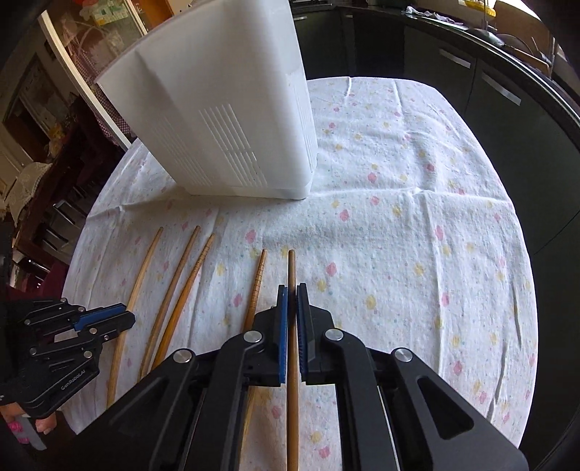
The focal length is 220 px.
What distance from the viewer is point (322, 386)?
11.6 cm

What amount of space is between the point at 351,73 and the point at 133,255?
1.81 metres

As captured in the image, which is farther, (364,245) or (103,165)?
(103,165)

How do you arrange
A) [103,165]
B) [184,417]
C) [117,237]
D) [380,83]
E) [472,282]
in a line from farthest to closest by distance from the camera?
[103,165] → [380,83] → [117,237] → [472,282] → [184,417]

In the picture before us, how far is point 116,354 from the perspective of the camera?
0.496 ft

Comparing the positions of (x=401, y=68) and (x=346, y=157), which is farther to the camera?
(x=401, y=68)

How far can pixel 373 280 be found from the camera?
0.14 metres

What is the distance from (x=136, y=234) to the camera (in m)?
0.22

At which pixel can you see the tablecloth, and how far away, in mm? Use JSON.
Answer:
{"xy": [417, 236], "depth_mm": 145}

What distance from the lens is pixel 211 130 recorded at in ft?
0.42

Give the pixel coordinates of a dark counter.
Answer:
(508,91)

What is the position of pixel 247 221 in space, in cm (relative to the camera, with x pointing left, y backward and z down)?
(3.4, -18.4, -1.5)

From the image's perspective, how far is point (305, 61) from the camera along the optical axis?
129.0 centimetres

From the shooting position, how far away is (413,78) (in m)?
0.58

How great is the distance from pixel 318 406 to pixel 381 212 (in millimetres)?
145

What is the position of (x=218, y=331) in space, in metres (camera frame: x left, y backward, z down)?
(0.050, -0.146, 0.067)

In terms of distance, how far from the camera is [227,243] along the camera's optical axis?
17.9 centimetres

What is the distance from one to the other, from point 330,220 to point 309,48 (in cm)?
171.5

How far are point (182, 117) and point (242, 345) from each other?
0.451 feet
